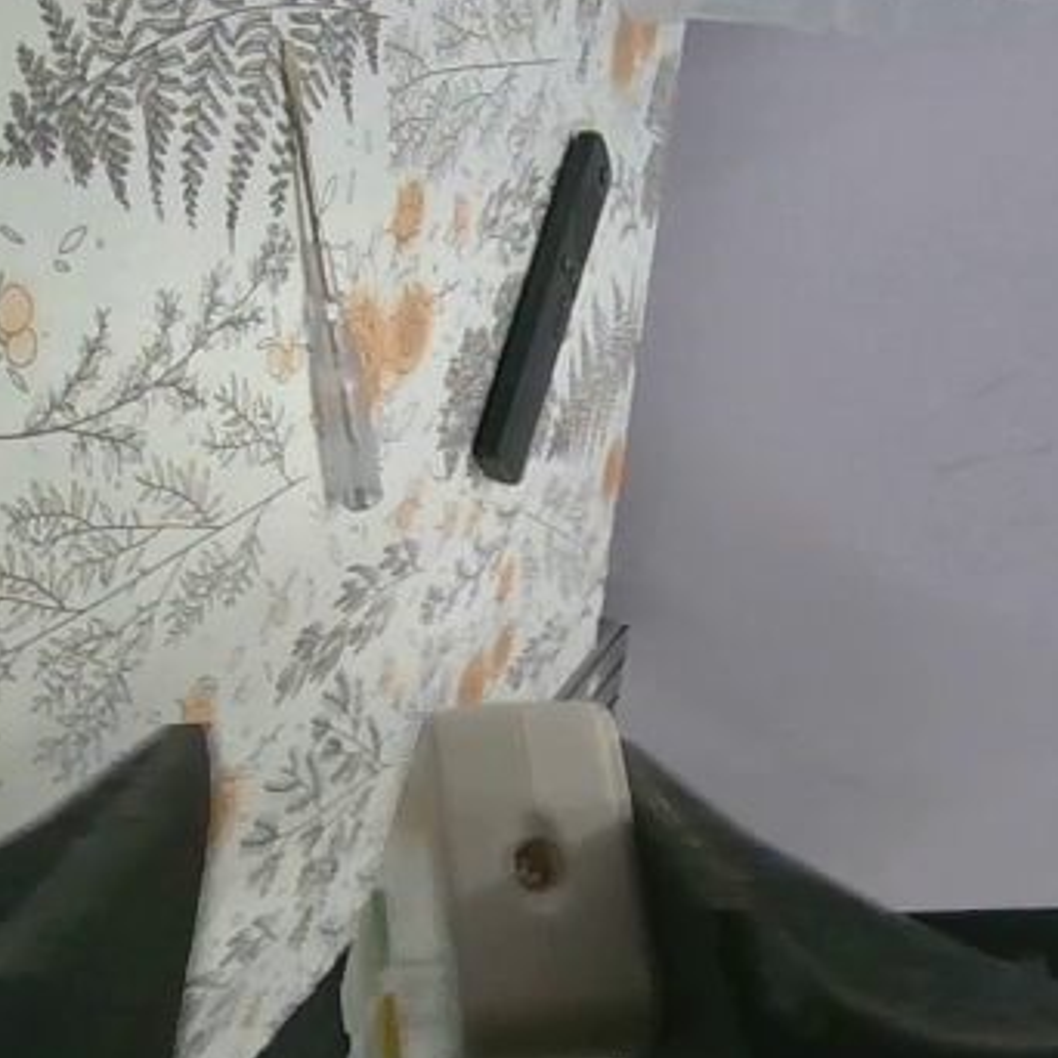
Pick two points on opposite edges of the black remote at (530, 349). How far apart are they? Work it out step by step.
Actual size ≈ 15.4 cm
Opposite edges: (492, 478), (596, 135)
Size in pixels = √((596 − 492)² + (478 − 135)²) = 358 px
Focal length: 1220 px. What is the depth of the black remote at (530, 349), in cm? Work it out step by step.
Depth = focal length × actual size ÷ size in pixels = 1220 × 15.4 ÷ 358 = 52.5 cm
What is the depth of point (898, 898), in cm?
80.7
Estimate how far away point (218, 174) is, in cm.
28.5
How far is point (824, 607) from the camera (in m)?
0.764
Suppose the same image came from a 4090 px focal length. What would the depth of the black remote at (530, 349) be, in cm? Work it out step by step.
Depth = focal length × actual size ÷ size in pixels = 4090 × 15.4 ÷ 358 = 175.9 cm
